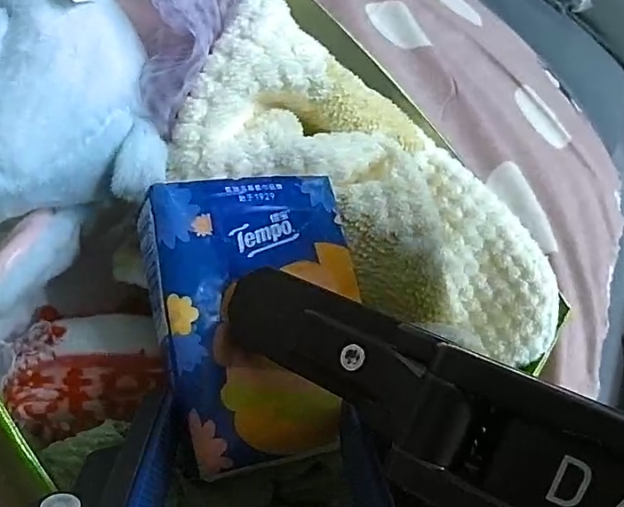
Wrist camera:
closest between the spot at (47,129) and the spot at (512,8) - the spot at (47,129)
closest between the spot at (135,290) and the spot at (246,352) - the spot at (246,352)
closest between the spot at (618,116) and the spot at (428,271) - the spot at (428,271)
